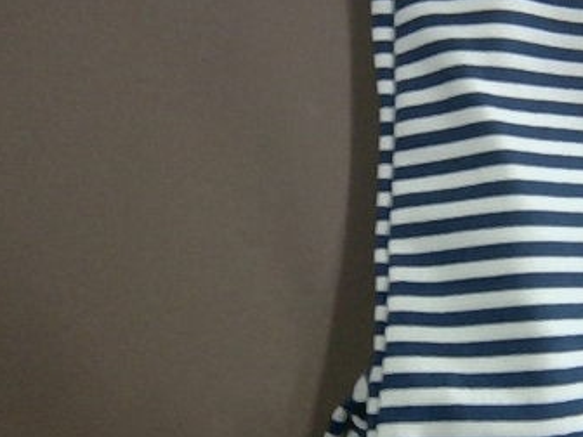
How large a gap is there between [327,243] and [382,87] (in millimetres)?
38

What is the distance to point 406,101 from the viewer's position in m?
0.180

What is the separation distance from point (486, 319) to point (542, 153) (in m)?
0.040

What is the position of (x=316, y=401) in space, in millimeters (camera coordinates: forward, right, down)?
(167, 5, 38)

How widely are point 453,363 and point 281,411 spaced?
0.122ft

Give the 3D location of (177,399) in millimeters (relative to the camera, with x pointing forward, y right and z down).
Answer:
(165, -23, 37)

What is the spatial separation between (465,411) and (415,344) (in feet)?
0.056

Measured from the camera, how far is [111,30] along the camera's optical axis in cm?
17.8

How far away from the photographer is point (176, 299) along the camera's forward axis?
6.65 inches

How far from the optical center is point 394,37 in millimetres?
183

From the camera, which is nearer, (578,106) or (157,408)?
(157,408)

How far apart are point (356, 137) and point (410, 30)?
0.028m

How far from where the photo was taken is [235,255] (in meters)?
0.172

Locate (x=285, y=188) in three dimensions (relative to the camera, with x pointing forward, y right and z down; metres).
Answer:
(0.175, -0.001, -0.007)

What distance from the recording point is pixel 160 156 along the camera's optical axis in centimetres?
17.4

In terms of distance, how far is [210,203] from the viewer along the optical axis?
173 mm

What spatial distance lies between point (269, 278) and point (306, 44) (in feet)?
0.174

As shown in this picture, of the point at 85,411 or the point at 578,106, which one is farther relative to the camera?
the point at 578,106

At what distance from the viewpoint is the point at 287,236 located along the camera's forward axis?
173mm

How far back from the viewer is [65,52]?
17.6 cm
